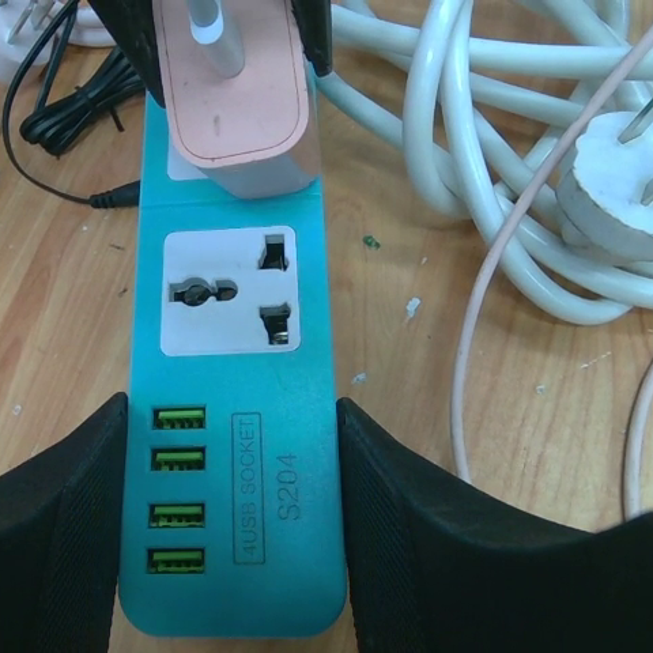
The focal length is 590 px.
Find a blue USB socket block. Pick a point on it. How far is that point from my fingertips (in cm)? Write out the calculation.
Where the fingertips would meet: pixel (240, 405), depth ≈ 14.9 cm
Blue USB socket block: pixel (230, 527), depth ≈ 12.5 cm
Ahead = object depth − fingertip depth = 12.5 − 14.9 = -2.4 cm
Right of the fingertips ≈ -0.2 cm
Down from the fingertips ≈ 2.3 cm
Distance = √(ahead² + right² + down²) = √((-2.4)² + (-0.2)² + 2.3²) = 3.3 cm
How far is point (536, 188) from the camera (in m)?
0.136
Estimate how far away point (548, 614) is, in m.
0.047
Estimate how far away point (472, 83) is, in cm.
15.9
